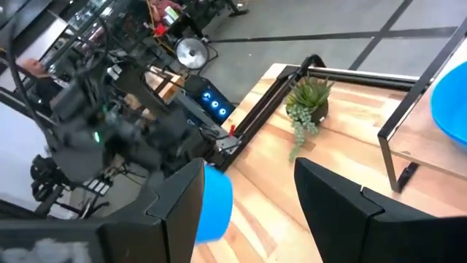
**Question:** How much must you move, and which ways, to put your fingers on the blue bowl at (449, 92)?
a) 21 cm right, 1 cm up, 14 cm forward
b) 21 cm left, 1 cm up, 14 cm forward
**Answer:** a

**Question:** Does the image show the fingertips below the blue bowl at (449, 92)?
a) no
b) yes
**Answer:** b

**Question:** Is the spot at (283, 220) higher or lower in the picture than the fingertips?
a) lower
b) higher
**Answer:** a

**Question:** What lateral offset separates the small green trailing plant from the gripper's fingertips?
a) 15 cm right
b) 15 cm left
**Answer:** a

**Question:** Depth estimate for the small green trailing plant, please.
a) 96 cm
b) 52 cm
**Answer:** b

